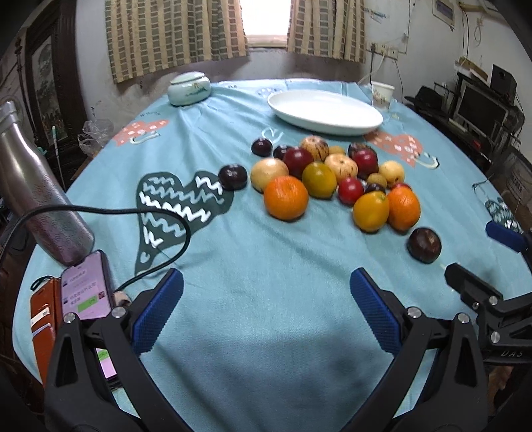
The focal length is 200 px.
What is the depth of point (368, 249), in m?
0.179
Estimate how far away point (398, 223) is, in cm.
18.2
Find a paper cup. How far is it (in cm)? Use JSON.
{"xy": [383, 92], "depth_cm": 43.0}
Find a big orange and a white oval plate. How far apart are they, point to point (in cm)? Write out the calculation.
Big orange: at (285, 194), depth ~ 19.5 cm
White oval plate: at (322, 111), depth ~ 42.8 cm
Difference across the image ~ 24.4 cm
Depth difference = 42.8 - 19.5 = 23.3 cm
Distance = sqrt(difference across the image**2 + depth difference**2) = sqrt(24.4**2 + 23.3**2) = 33.7 cm
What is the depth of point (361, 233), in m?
0.193
